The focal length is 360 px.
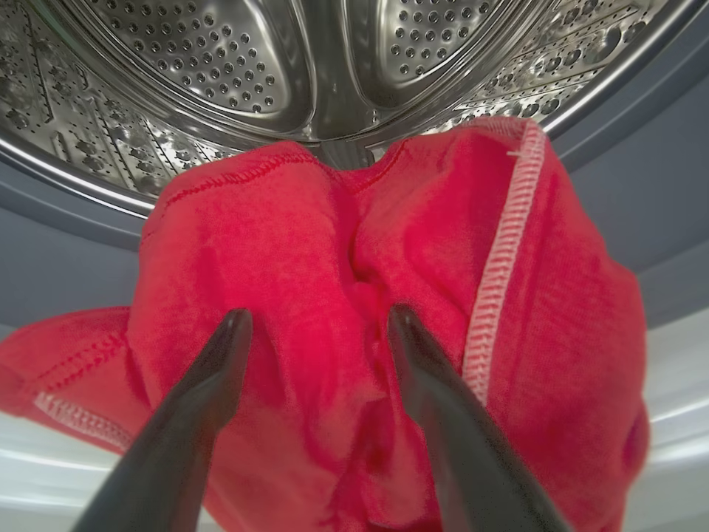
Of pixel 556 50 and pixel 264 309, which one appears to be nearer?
pixel 264 309

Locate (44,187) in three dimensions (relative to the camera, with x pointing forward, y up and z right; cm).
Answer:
(14.9, 3.6, -13.9)

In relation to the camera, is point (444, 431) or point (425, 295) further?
point (425, 295)

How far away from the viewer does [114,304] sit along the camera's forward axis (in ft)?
0.418

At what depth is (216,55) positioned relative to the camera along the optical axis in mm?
377

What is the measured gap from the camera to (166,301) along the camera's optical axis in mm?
111

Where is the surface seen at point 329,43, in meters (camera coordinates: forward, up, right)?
(0.381, 0.230, -0.026)

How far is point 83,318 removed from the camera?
106 mm

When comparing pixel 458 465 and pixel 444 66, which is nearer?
pixel 458 465

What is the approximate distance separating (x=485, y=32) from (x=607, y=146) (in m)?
0.339

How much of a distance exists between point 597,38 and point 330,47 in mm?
236

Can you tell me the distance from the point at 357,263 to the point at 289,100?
1.177 feet

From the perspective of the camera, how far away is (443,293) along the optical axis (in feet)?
0.355

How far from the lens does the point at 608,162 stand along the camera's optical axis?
0.112 metres

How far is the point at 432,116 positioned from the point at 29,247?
387 millimetres

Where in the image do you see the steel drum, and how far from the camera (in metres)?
(215, 51), 0.375 metres

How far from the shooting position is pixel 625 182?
107 mm

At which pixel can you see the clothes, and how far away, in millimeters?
(303,222), 121 millimeters

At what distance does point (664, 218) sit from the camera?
0.098 meters
